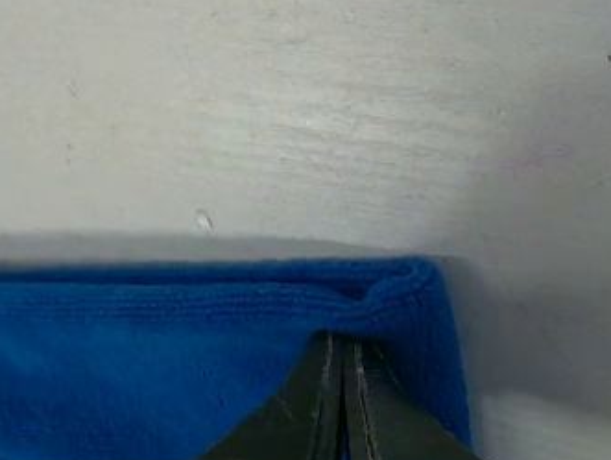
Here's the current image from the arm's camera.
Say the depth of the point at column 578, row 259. 12.5 cm.
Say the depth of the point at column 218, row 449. 8.6 cm.
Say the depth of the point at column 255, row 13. 13.4 cm.
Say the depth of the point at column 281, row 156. 14.5 cm.
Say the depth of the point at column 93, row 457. 19.8 cm.
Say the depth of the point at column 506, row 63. 11.6 cm.
